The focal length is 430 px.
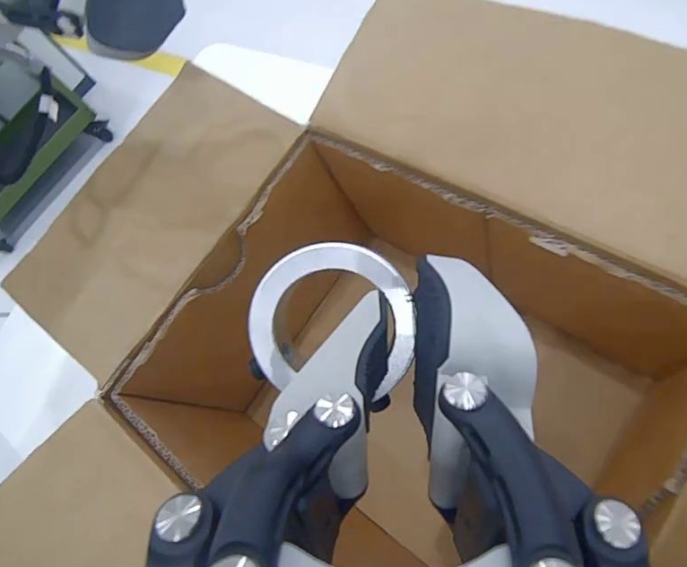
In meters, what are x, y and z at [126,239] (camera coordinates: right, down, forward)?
(-0.153, -0.031, 0.322)

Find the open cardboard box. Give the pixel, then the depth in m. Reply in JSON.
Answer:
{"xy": [613, 305], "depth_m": 0.241}

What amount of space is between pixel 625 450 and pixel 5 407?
0.640 meters

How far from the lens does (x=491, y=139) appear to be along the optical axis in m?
0.242

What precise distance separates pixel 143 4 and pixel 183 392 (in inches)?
10.01

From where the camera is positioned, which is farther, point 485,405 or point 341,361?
point 341,361

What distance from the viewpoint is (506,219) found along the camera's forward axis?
23.8 centimetres

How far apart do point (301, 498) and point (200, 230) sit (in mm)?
265

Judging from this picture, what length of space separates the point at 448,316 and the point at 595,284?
174 mm

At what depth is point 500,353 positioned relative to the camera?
98mm

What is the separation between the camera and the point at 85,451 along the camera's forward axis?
27.2 cm

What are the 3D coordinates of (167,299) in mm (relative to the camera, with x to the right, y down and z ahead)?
(-119, 11, 304)

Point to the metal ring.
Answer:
[328, 262]

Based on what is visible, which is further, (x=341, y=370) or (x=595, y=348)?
(x=595, y=348)

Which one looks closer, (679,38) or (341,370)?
(341,370)

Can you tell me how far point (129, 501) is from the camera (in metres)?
0.248

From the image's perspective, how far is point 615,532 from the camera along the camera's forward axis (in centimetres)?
6.0

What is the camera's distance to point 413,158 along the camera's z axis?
0.868 feet

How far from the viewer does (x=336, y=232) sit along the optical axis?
15.59 inches
